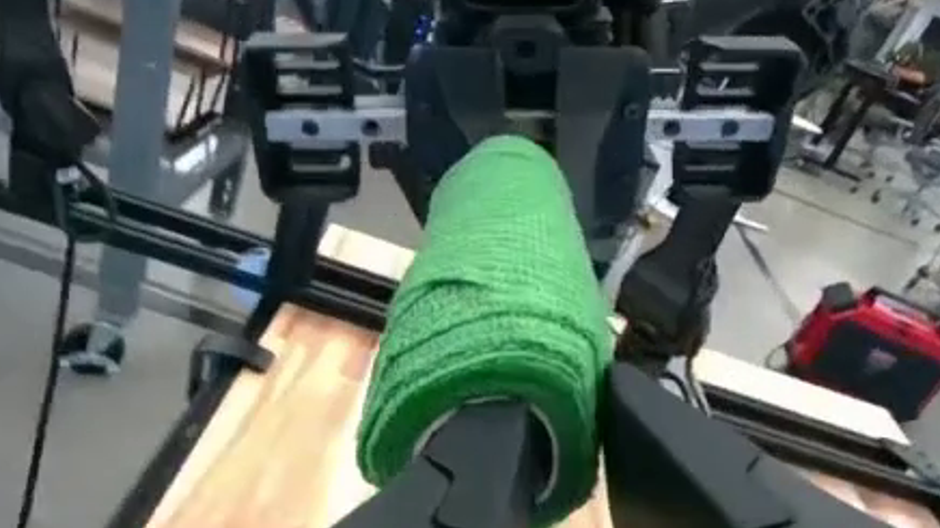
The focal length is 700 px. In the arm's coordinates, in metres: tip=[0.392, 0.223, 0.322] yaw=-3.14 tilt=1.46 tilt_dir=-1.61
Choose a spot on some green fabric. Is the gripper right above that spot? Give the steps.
Green fabric: at (496, 332)
Spot straight below the gripper: (566, 404)
Offset right in the picture ~ -0.016 m
Offset up in the picture ~ -0.008 m (as if seen from straight overhead; perspective puts the point's pixel above the landing spot)
Picture right, in the arm's axes = (cos(yaw), sin(yaw)) = (cos(-3.14), sin(-3.14)) = (-1.000, -0.002)
Picture up, in the arm's axes = (-sin(yaw), cos(yaw)) = (0.002, -1.000)
Move = offset right * picture right + offset up * picture up = -0.016 * (-1.000, -0.002) + (-0.008) * (0.002, -1.000) = (0.016, 0.008) m
New position = tip + move = (0.392, 0.223) + (0.016, 0.008) = (0.408, 0.231) m
Distance to move = sqrt(0.016**2 + 0.008**2) = 0.018 m
Lined up (within 0.02 m)? 0.018 < 0.02, so yes
